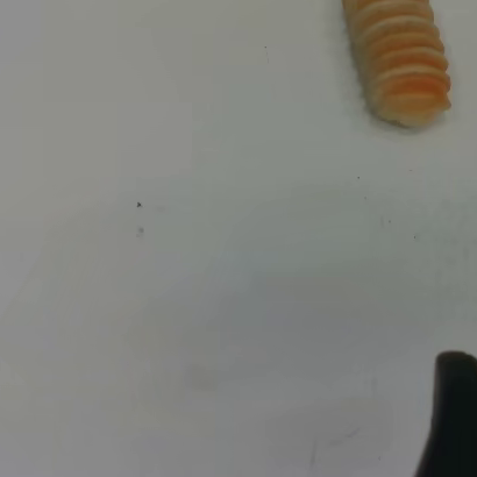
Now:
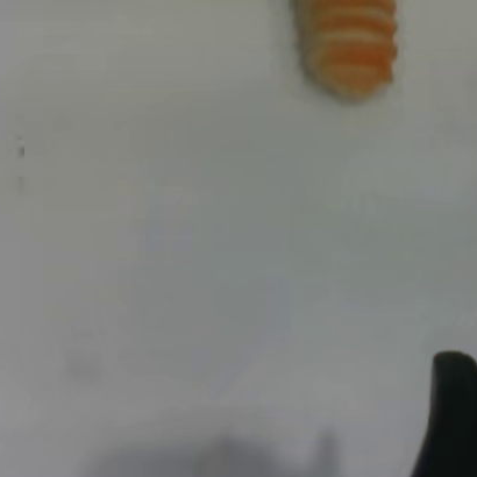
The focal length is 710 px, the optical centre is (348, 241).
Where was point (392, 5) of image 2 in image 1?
[441, 46]
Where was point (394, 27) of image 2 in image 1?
[446, 63]
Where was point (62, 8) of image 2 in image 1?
[166, 88]
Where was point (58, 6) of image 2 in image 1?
[163, 86]
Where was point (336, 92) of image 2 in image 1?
[400, 124]
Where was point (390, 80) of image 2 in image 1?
[446, 106]
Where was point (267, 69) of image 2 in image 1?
[338, 114]
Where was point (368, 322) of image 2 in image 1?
[451, 317]
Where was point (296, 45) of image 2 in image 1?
[361, 93]
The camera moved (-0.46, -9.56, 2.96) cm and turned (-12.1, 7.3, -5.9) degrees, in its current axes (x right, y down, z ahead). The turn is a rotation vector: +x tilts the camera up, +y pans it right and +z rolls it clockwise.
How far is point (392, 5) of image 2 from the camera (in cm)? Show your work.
In image 1: (441, 46)
Lens distortion: small
Without the rotation = (441, 46) rotated by (12.1, -7.3, 5.9) degrees = (383, -118)
Parallax in y = -118 − 5 = -123 px
Pixels from centre = -118 − 241 = -359 px
Depth = (focal length × move down − pixels from centre × move ahead) / parallax = (710 × (-9.56) − (-359) × 2.96) / (-123) = (-6787.6 − (-1062.64)) / (-123) = -5724.96 / (-123) = 46.5 cm
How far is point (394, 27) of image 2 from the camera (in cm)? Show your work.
In image 1: (446, 63)
Lens distortion: small
Without the rotation = (446, 63) rotated by (12.1, -7.3, 5.9) degrees = (386, -97)
Parallax in y = -97 − 27 = -124 px
Pixels from centre = -97 − 241 = -338 px
Depth = (focal length × move down − pixels from centre × move ahead) / parallax = (710 × (-9.56) − (-338) × 2.96) / (-124) = (-6787.6 − (-1000.48)) / (-124) = -5787.12 / (-124) = 46.7 cm
